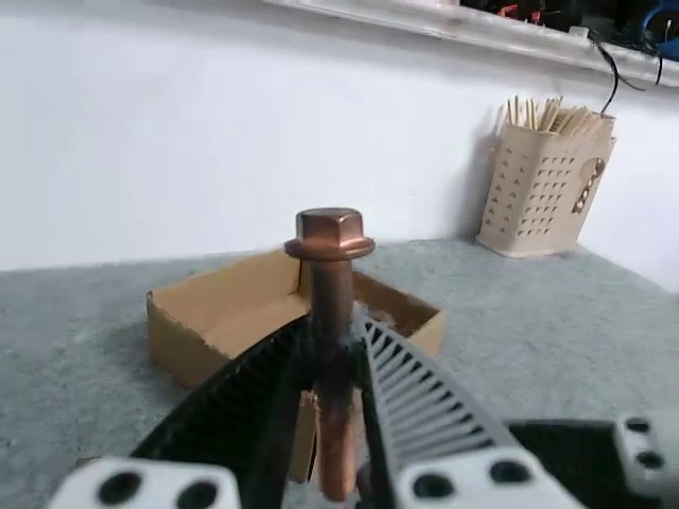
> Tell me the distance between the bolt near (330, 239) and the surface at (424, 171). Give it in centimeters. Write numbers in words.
Forty-nine centimetres.
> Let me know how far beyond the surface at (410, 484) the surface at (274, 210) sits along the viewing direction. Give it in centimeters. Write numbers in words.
Forty-three centimetres.
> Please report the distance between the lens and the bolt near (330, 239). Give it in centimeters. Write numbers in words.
Eleven centimetres.
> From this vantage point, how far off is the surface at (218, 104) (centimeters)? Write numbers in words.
Forty-three centimetres.
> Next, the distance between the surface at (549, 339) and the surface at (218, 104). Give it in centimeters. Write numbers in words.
Thirty-seven centimetres.
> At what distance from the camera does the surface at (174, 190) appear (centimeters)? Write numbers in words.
Forty-five centimetres.
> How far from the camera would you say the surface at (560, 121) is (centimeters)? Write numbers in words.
Sixty centimetres.
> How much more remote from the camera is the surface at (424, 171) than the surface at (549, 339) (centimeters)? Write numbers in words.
Thirteen centimetres.
